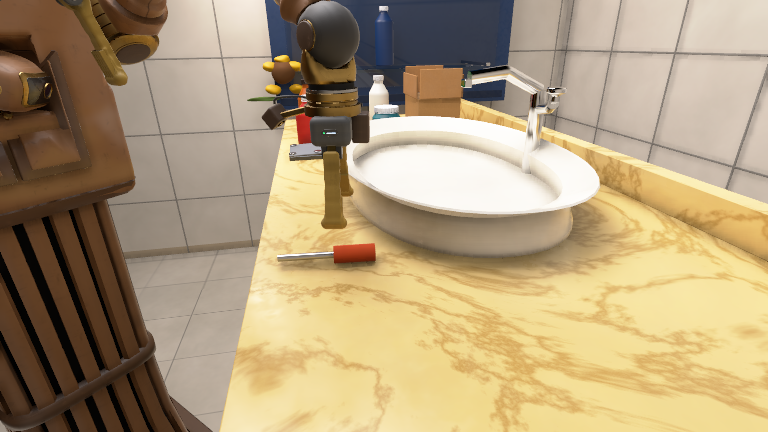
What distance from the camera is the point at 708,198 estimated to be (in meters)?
0.649

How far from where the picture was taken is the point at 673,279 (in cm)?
53.4

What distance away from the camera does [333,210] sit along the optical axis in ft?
1.604

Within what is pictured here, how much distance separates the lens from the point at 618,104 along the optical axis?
2.003m

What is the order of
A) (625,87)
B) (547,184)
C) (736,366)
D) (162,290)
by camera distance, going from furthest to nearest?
(162,290) → (625,87) → (547,184) → (736,366)

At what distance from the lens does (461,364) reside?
1.312 feet

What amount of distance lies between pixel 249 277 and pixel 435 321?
6.314 ft

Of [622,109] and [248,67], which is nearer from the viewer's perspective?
[622,109]

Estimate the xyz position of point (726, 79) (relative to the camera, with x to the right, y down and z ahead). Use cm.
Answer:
(126.0, -50.2, 147.8)

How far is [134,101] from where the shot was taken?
6.880 ft

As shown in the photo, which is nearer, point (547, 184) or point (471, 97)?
point (547, 184)

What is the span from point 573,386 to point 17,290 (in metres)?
0.825

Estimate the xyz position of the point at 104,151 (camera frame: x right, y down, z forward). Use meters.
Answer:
(-0.474, -0.109, 0.681)

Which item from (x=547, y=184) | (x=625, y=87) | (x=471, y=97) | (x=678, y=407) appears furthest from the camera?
(x=471, y=97)

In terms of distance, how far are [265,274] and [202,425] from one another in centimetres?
91.4

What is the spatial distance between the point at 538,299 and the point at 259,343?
33.4 cm

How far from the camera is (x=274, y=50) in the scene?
200.8cm

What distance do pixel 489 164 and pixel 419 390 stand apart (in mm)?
730

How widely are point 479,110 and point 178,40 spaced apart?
1.572 meters

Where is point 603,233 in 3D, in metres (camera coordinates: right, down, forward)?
(0.362, 0.029, 0.663)

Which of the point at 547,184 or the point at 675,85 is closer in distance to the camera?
the point at 547,184

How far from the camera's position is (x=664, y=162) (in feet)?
5.807

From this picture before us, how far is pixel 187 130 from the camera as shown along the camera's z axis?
2199 millimetres
